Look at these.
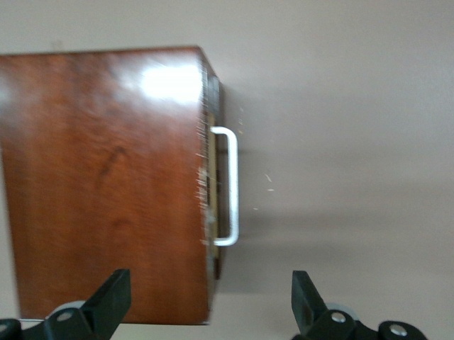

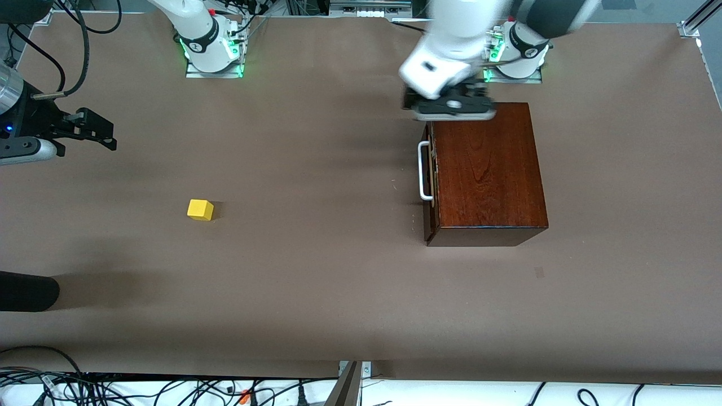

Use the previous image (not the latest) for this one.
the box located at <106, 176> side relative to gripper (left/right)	Left.
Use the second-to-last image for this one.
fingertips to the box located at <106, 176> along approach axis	17 cm.
